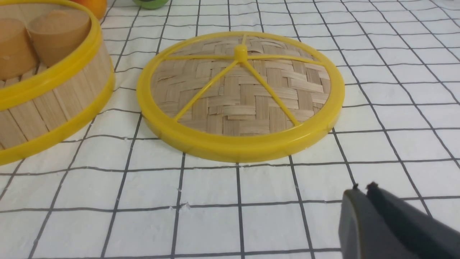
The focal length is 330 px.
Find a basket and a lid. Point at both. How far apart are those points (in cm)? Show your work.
Basket: at (54, 97), depth ~ 29.6 cm
Lid: at (240, 93), depth ~ 32.2 cm
Offset across the image ~ 16.9 cm
Depth offset = 32.2 - 29.6 = 2.6 cm
Distance = sqrt(offset across the image**2 + depth offset**2) = sqrt(16.9**2 + 2.6**2) = 17.1 cm
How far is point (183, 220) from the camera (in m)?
0.256
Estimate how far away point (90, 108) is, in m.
0.340
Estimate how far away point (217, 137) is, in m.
0.293
